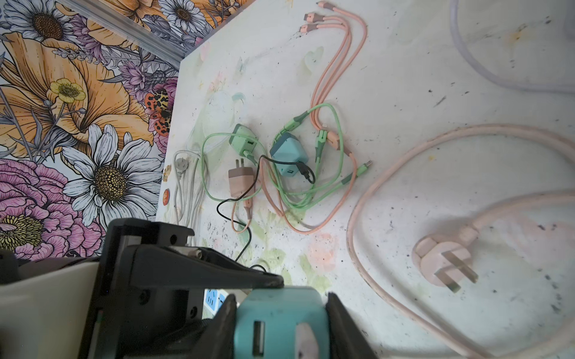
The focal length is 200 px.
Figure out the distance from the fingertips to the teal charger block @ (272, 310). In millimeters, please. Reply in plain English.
I'd put it at 19 millimeters.
